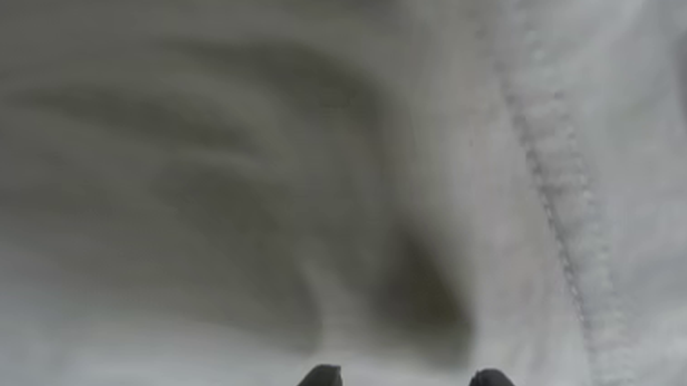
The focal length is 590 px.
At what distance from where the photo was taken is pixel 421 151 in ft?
0.30

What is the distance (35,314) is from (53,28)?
0.198ft

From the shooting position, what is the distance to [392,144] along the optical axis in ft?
0.30

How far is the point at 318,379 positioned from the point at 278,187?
1.24 inches

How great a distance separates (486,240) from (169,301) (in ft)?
0.20

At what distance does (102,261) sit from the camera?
11.4cm

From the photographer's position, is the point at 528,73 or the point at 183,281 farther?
the point at 183,281

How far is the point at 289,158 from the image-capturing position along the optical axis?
0.10m

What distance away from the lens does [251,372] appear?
0.396 feet

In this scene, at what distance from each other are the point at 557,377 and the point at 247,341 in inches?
2.34

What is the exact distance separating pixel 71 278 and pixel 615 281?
10.0 centimetres

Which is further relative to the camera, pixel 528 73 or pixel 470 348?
pixel 470 348

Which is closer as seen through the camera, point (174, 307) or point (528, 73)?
point (528, 73)

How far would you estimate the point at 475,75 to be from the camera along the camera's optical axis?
0.08 m

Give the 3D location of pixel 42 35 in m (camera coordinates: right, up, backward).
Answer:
(-0.046, 0.024, -0.094)

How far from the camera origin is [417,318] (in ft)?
0.35

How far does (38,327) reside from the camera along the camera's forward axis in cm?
12.5

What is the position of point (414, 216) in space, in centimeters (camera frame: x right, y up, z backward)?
(1.2, -0.4, -9.6)

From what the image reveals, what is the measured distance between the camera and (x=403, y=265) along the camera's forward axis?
10.2 centimetres

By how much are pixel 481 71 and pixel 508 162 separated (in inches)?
0.59

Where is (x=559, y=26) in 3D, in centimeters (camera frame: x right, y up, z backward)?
(3.0, 2.3, -7.8)
